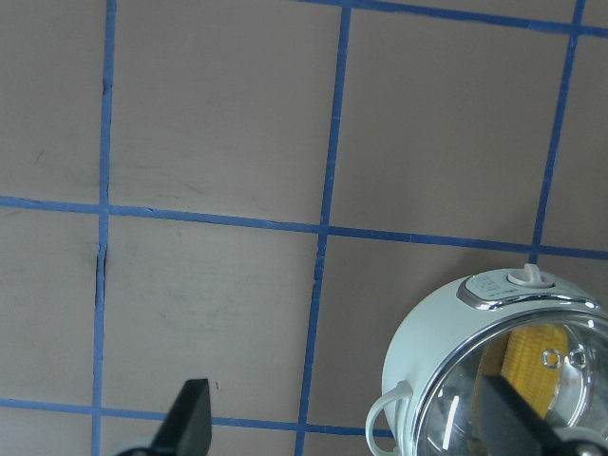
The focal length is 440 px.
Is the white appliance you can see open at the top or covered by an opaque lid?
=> Not covered by an opaque lid
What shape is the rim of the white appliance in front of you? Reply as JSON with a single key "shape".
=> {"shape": "round"}
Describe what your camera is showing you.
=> A flat surface of large greyish-brown tiles with blue lines between them fills most of the view. In the lower right is a round white appliance resembling a rice cooker, with a yellow object visible in it. Dark parts of the gripper show along the bottom edge.
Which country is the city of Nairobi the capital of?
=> Kenya
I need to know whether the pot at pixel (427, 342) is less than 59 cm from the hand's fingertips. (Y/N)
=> Y
